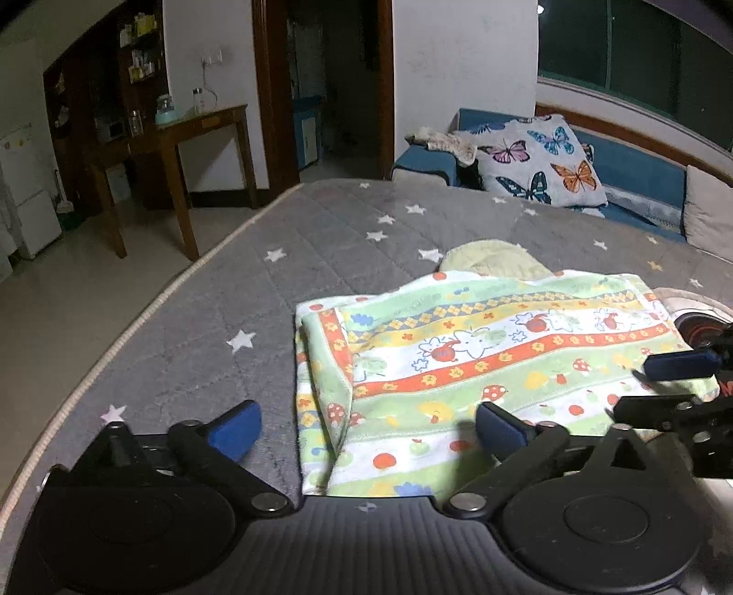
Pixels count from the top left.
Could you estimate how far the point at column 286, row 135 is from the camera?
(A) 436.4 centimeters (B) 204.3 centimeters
B
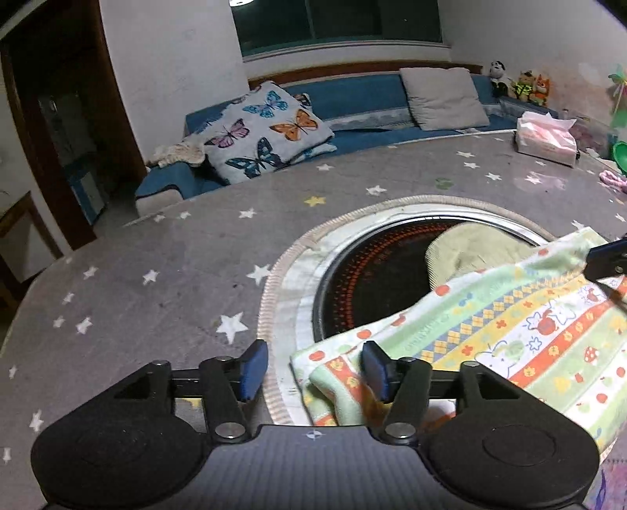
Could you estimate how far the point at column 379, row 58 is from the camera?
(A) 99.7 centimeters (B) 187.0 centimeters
B
